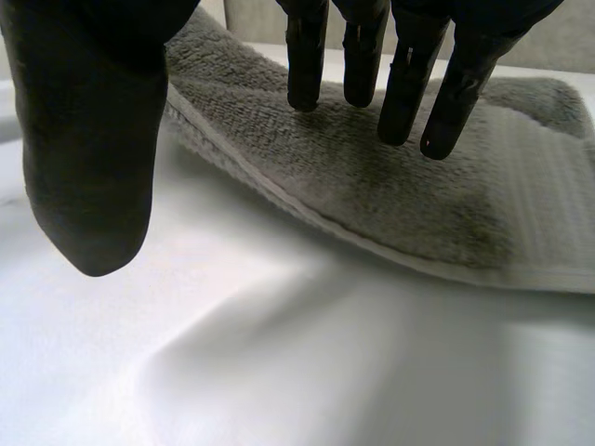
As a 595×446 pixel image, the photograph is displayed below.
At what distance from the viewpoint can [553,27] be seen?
540mm

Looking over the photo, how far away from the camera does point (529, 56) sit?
1.877 ft

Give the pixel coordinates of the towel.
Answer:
(390, 195)

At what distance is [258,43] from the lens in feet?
2.910

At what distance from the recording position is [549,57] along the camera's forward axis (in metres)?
0.557

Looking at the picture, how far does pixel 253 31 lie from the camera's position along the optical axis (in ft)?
2.919

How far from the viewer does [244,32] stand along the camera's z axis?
910 millimetres
